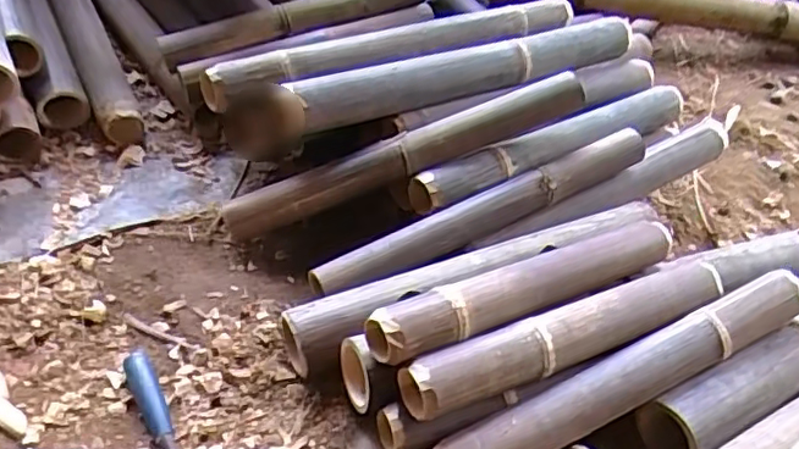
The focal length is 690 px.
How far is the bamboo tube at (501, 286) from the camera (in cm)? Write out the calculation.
Edge pixels: (367, 342), (671, 237)
Actual size ≈ 34.0 cm
Apparent size = sqrt((671 - 367)^2 + (342 - 237)^2) = 322 px
Distance = focal length * actual size / apparent size = 690 * 34.0 / 322 = 72.9 cm
